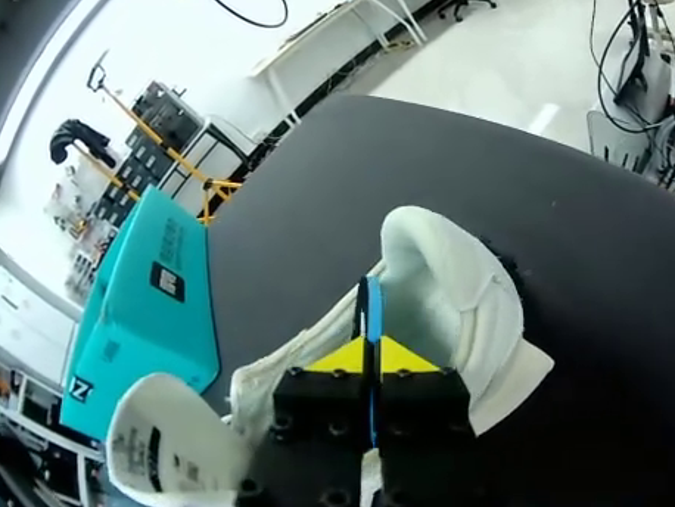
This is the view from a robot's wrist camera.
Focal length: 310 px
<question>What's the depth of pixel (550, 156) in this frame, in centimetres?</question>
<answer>Close to 20.5cm.</answer>
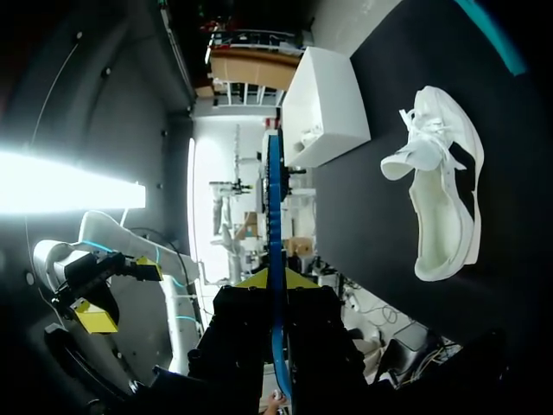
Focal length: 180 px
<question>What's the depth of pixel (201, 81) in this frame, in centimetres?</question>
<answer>Close to 376.7cm.</answer>
